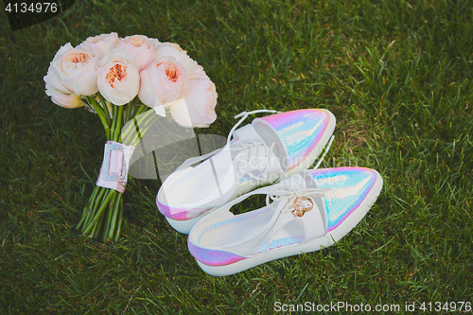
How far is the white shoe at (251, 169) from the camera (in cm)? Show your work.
Opposite edges: (159, 209), (334, 115)
Actual size parallel to the image plane ≈ 22.8 cm
Size in the image = sqrt((334 - 159)^2 + (209 - 115)^2) = 199 px
Focal length ≈ 1060 px
Distance from the camera = focal length * actual size / size in the image = 1060 * 22.8 / 199 = 121.4 cm
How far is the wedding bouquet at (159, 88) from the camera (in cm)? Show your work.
Opposite edges: (115, 32), (115, 239)
Actual size parallel to the image plane ≈ 22.1 cm
Size in the image = 239 - 32 = 207 px
Distance from the camera = focal length * actual size / size in the image = 1060 * 22.1 / 207 = 113.2 cm
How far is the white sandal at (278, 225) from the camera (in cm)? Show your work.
Opposite edges: (190, 253), (382, 178)
Actual size parallel to the image plane ≈ 23.0 cm
Size in the image = sqrt((382 - 190)^2 + (253 - 178)^2) = 206 px
Distance from the camera = focal length * actual size / size in the image = 1060 * 23.0 / 206 = 118.3 cm
